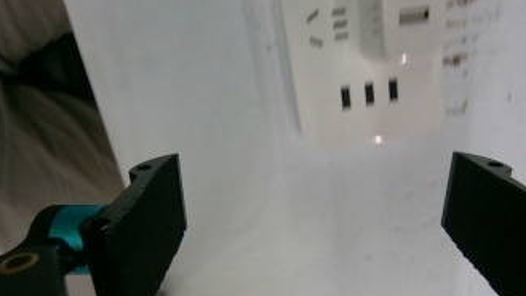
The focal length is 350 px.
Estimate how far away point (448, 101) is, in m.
0.233
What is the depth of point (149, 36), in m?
0.220
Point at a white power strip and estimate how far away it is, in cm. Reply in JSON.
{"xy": [363, 26], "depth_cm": 19.1}
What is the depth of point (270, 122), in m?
0.238
